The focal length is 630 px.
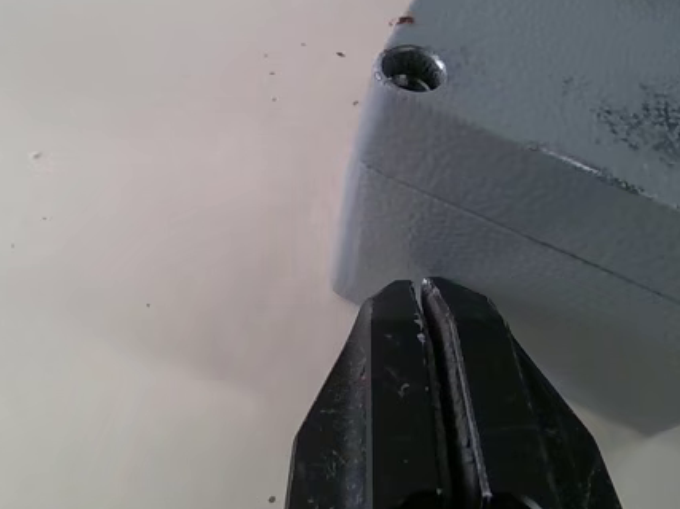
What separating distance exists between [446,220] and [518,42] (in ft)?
0.082

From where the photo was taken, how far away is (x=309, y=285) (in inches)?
4.80

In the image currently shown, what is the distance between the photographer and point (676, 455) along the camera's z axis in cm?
11.3

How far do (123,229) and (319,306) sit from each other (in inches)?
1.62

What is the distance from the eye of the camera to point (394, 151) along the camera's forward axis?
80 mm

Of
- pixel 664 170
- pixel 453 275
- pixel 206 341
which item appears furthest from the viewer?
pixel 206 341

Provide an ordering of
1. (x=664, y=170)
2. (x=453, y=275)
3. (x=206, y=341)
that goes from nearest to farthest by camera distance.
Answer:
(x=664, y=170) → (x=453, y=275) → (x=206, y=341)

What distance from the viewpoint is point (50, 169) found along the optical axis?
12.9 cm

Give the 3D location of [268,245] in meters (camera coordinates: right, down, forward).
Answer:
(-0.014, -0.002, 0.125)

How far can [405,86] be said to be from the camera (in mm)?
75

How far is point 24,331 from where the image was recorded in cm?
11.1

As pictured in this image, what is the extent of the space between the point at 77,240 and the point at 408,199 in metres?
0.070

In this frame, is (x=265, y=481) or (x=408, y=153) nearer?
(x=408, y=153)

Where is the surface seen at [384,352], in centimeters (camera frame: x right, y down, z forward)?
(0.5, 1.2, 7.6)

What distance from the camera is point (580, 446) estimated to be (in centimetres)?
6.5

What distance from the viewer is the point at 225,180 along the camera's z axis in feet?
0.433

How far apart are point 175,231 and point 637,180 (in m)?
0.086

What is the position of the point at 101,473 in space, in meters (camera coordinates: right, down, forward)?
(-0.038, 0.035, 0.101)

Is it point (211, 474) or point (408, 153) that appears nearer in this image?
point (408, 153)

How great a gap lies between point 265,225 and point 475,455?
0.253 feet

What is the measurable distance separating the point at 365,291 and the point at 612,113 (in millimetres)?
53

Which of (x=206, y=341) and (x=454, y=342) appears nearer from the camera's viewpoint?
(x=454, y=342)

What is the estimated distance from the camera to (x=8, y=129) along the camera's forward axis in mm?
132
